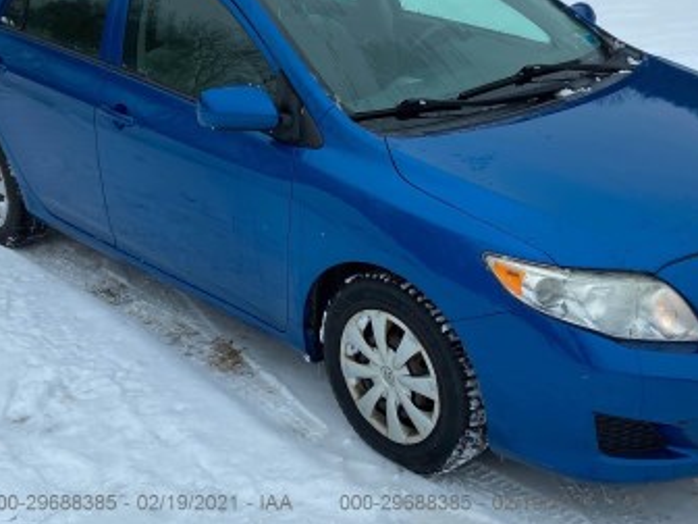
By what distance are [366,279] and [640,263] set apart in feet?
2.81

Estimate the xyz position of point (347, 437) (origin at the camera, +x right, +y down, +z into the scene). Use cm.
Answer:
(0, 60, 375)

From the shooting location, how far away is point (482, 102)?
370 cm

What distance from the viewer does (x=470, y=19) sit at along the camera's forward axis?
4.28 m

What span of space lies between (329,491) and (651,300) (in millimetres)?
1170

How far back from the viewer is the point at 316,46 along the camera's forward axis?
3.79 metres

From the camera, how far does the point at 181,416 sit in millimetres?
3876

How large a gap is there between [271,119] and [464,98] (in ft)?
2.21

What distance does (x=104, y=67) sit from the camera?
437 cm

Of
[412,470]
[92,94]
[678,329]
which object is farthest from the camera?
[92,94]

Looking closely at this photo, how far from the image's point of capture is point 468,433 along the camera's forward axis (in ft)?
10.8

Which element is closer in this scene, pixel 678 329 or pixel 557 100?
pixel 678 329

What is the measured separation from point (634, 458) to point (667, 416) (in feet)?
0.55

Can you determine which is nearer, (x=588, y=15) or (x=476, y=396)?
(x=476, y=396)

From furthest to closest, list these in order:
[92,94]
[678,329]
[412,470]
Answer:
[92,94] > [412,470] > [678,329]

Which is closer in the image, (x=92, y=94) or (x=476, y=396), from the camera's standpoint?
(x=476, y=396)

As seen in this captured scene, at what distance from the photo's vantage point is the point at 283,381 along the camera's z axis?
162 inches

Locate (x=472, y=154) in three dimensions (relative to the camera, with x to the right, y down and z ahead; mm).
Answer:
(378, -327, 3368)

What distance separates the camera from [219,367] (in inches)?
167

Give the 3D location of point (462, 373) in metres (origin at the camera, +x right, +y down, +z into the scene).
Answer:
(0.33, 0.33, 3.23)

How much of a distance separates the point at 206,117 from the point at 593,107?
130 centimetres

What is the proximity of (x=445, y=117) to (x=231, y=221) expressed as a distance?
84 centimetres

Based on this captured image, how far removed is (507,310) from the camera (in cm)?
305
